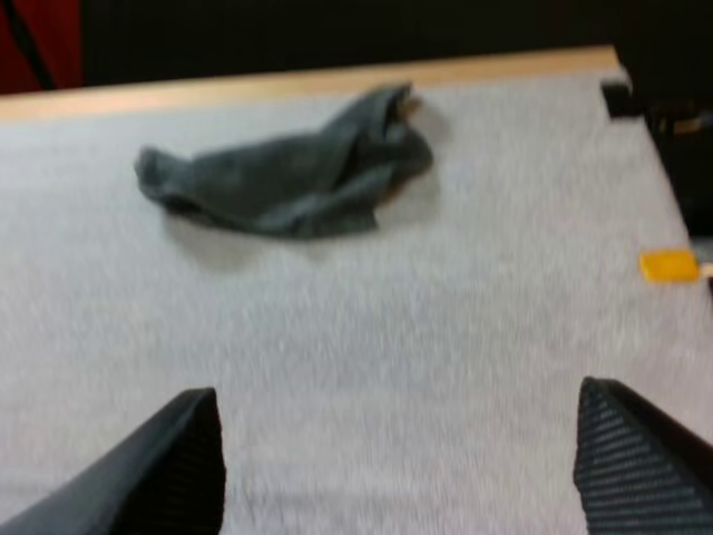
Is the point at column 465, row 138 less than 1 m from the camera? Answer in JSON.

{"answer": true}

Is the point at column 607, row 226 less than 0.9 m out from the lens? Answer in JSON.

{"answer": true}

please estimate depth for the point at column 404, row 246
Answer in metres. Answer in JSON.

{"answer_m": 0.50}

